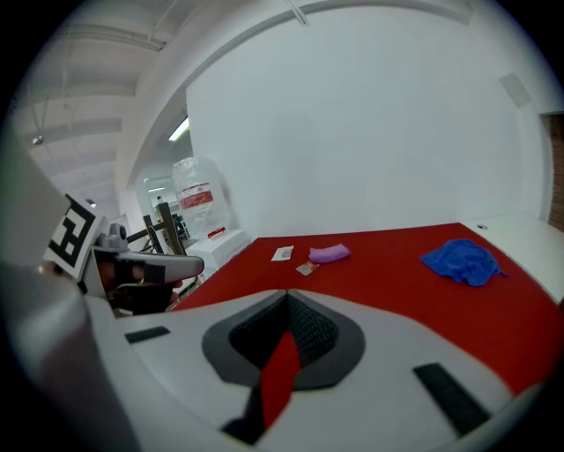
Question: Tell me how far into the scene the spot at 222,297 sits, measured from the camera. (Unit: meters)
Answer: 0.398 m

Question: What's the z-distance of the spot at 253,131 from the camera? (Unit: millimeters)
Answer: 641 mm

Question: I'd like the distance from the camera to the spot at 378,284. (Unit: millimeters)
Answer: 302 mm

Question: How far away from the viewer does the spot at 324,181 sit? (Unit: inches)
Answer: 23.7 in

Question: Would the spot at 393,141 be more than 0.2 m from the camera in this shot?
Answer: yes

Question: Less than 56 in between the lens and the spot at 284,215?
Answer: yes

